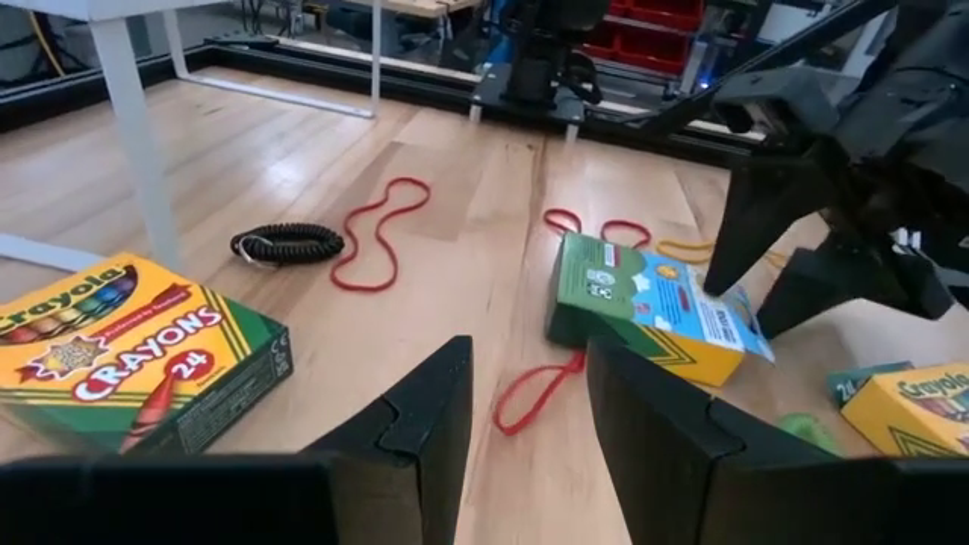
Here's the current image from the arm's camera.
whats the distance gripper tips -> the mid-table crayon box at <725, 324>
(Unit: centimetres) Just the number.
18.1
